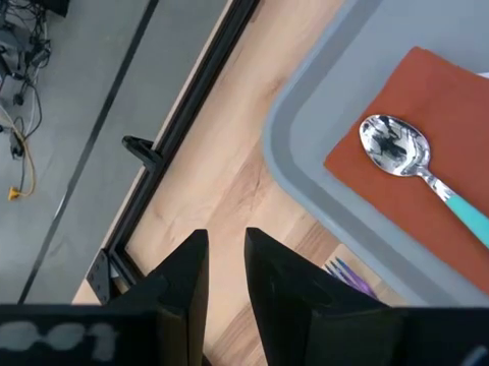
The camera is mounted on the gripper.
Where's the spoon relative to the claw, left or right?
Answer: Right, I think.
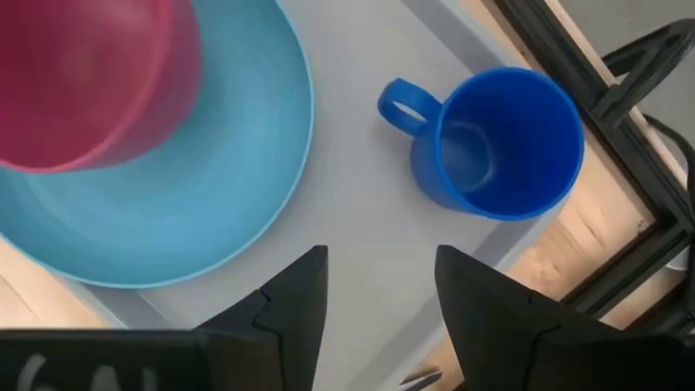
Where's the blue cup relative to the claw, left or right?
Answer: Right, I think.
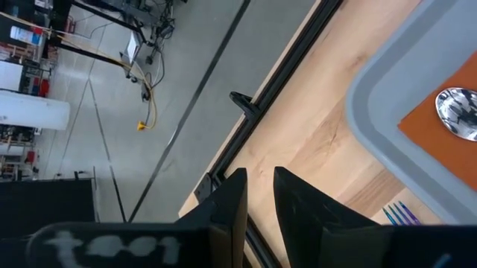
Where's the orange napkin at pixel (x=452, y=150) relative to the claw, left or right?
Answer: Right, I think.
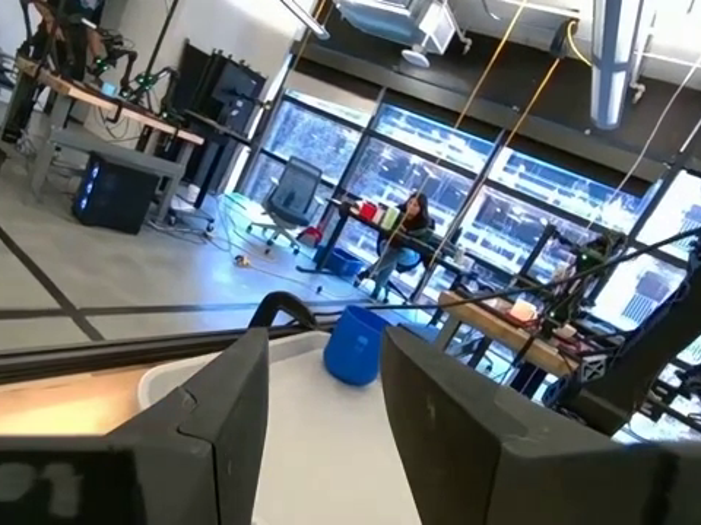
Where's the tray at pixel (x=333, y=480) relative to the claw, left or right?
Answer: Right, I think.
